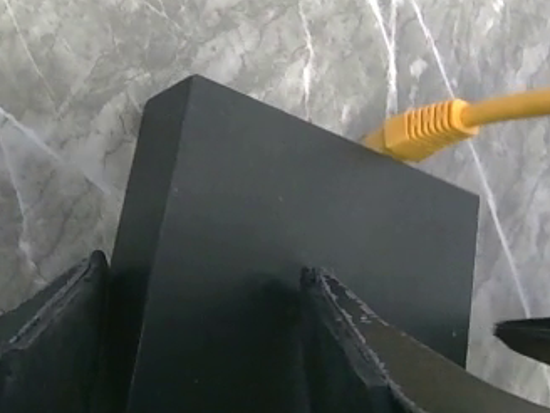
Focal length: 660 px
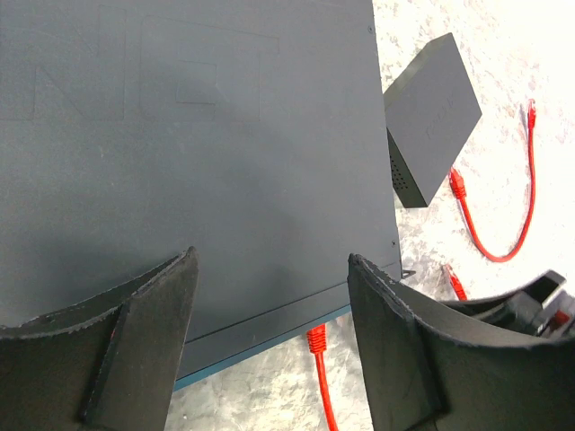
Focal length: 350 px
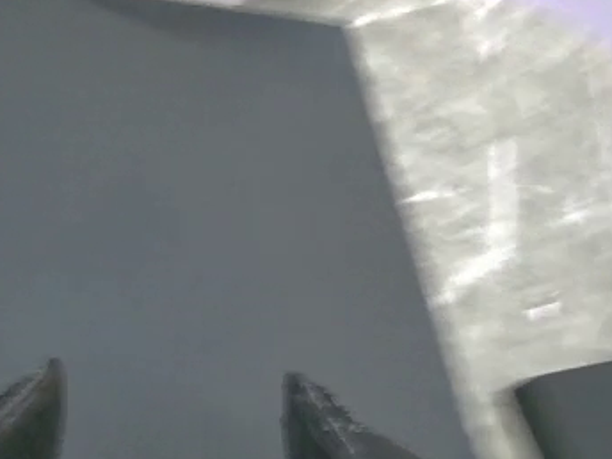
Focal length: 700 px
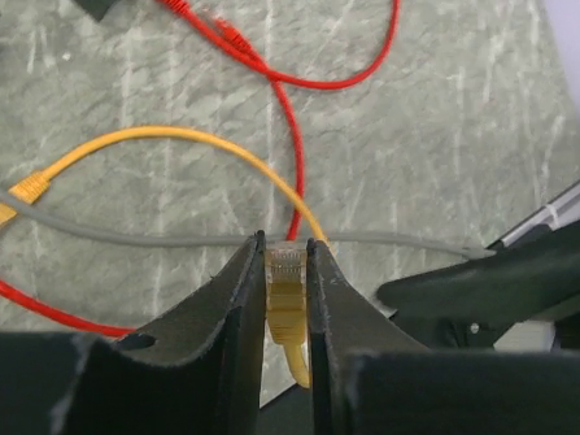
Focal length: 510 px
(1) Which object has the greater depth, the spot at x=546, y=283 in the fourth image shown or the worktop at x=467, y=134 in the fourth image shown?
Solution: When the spot at x=546, y=283 in the fourth image shown and the worktop at x=467, y=134 in the fourth image shown are compared by camera distance, the farther is the worktop at x=467, y=134 in the fourth image shown.
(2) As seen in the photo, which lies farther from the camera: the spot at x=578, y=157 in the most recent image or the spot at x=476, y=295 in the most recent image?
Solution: When the spot at x=578, y=157 in the most recent image and the spot at x=476, y=295 in the most recent image are compared by camera distance, the farther is the spot at x=578, y=157 in the most recent image.
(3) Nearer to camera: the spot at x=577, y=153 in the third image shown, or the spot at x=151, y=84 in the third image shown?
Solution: Depth-wise, of the spot at x=577, y=153 in the third image shown and the spot at x=151, y=84 in the third image shown, the nearer is the spot at x=151, y=84 in the third image shown.
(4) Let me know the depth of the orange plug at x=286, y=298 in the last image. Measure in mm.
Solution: In camera coordinates, the orange plug at x=286, y=298 in the last image has a depth of 145 mm.
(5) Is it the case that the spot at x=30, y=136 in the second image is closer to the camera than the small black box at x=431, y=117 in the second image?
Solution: yes
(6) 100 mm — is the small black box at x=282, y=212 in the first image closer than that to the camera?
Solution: no
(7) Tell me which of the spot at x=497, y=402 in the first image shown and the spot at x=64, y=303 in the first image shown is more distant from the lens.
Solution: Of the spot at x=497, y=402 in the first image shown and the spot at x=64, y=303 in the first image shown, the one with the larger depth is the spot at x=64, y=303 in the first image shown.
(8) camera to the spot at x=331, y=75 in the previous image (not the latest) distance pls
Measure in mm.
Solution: The spot at x=331, y=75 in the previous image (not the latest) lies at roughly 392 mm from the camera.
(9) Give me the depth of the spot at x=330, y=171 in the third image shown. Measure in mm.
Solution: Looking through the camera, the spot at x=330, y=171 in the third image shown is about 354 mm away.
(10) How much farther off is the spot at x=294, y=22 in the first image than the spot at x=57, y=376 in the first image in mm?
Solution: The depth of the spot at x=294, y=22 in the first image exceeds that of the spot at x=57, y=376 in the first image by 89 mm.
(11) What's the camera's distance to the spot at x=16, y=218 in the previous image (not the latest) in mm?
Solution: Looking through the camera, the spot at x=16, y=218 in the previous image (not the latest) is about 273 mm away.
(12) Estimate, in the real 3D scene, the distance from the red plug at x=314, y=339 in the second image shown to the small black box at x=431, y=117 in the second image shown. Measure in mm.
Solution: The vector from the red plug at x=314, y=339 in the second image shown to the small black box at x=431, y=117 in the second image shown has a length of 231 mm.
